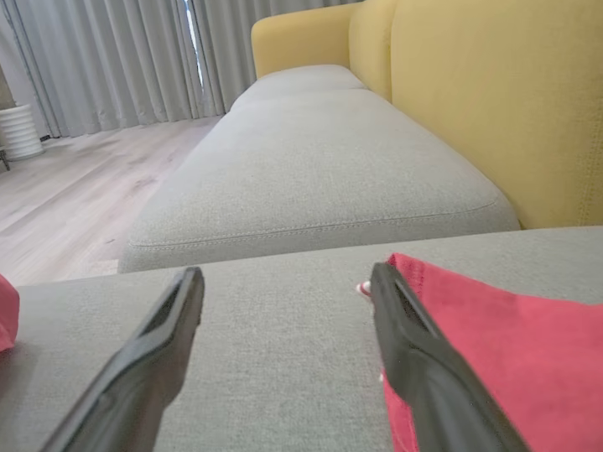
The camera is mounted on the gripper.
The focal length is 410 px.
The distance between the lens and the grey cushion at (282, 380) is twenty-three centimetres.
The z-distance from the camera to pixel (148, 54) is three hundred thirty-nine centimetres.
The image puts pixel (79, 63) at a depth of three hundred forty-one centimetres.
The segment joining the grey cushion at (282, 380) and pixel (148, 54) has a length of three hundred seventy-two centimetres.
